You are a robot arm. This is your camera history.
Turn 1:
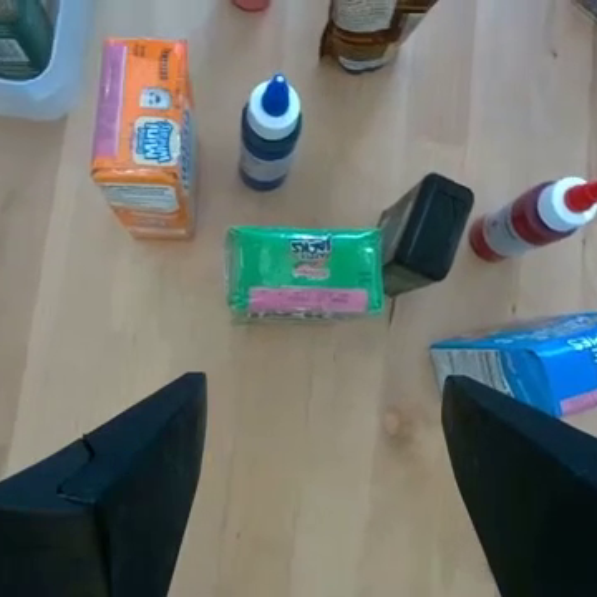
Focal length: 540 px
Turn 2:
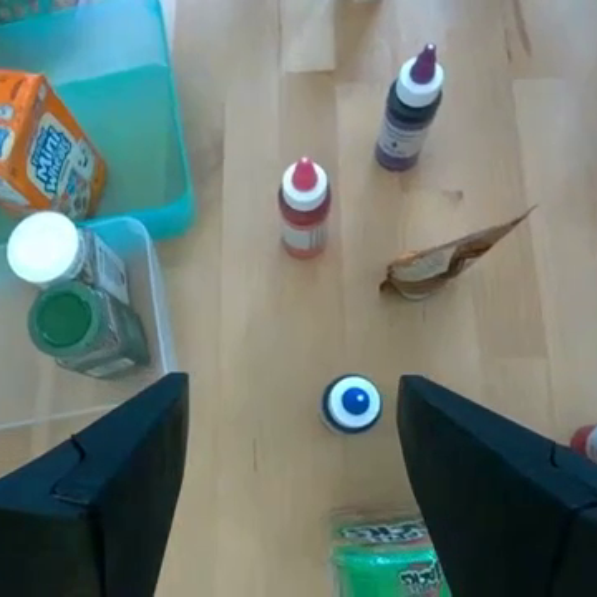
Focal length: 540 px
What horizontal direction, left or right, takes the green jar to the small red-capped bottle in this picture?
right
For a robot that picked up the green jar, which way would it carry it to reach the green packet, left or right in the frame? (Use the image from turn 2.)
right
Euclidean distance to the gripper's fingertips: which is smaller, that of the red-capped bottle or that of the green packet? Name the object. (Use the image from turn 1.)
green packet
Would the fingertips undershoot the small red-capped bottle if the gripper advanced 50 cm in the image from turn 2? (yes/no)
no
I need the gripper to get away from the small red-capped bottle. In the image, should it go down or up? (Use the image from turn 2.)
down
